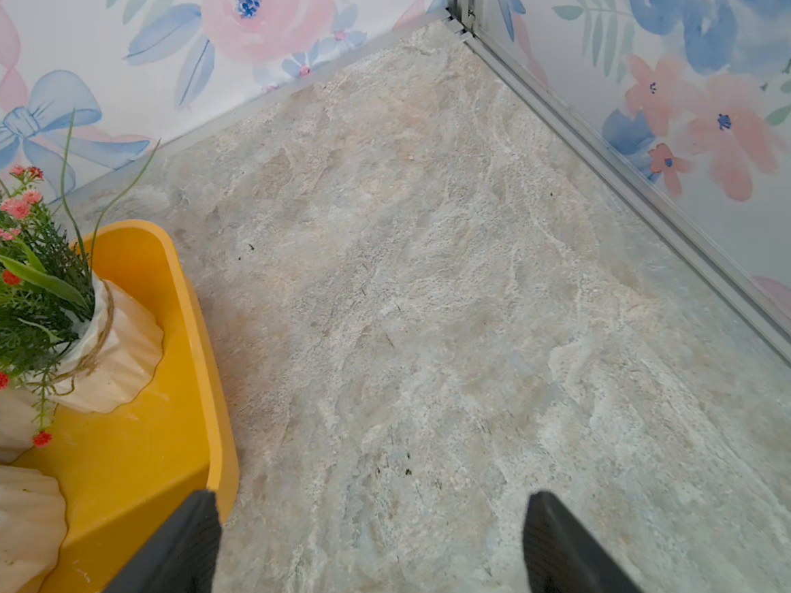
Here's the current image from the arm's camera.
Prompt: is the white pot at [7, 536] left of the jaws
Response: Yes

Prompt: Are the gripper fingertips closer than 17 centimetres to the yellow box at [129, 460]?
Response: No

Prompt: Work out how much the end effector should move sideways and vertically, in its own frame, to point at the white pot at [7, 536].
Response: To center the white pot at [7, 536] on the tool axis, the gripper moves 248 millimetres to the left and 206 millimetres down.

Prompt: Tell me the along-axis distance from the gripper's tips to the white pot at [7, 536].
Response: 130 millimetres along the approach axis.

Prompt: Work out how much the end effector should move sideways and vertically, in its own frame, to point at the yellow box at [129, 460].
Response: It's 204 millimetres to the left and 221 millimetres down.

